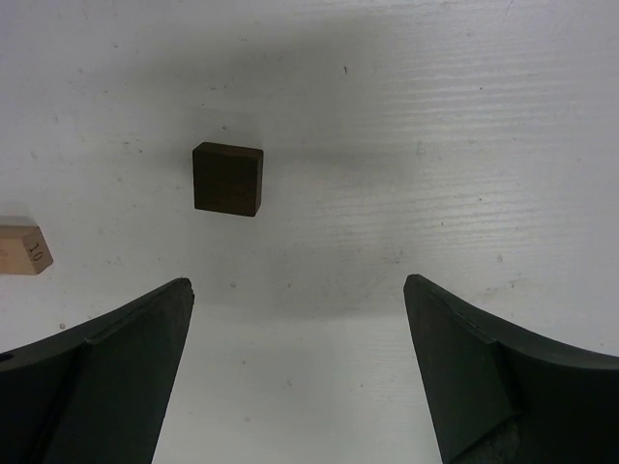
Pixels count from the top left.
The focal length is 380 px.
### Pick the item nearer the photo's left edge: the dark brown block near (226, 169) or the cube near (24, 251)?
The cube.

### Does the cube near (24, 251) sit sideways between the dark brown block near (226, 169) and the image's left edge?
Yes.

